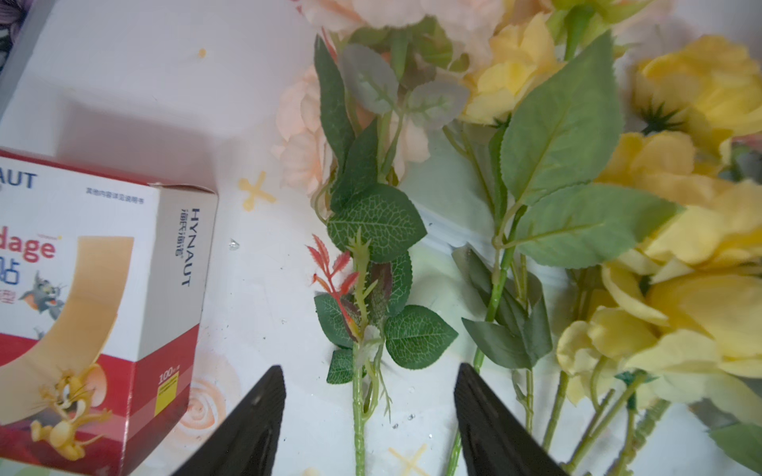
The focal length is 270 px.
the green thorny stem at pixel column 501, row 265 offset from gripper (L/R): 70 millimetres right.
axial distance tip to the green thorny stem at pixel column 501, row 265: 59 millimetres.
